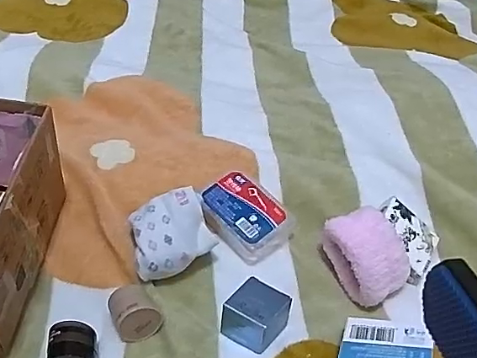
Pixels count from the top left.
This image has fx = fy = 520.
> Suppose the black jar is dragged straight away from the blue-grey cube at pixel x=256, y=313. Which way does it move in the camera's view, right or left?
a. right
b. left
b.
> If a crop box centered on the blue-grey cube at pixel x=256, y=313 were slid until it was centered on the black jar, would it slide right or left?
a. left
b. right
a.
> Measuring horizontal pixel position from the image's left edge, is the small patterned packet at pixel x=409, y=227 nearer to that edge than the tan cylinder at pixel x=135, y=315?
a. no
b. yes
a.
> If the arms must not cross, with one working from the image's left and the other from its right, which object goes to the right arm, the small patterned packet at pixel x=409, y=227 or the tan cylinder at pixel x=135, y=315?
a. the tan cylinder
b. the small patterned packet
b.
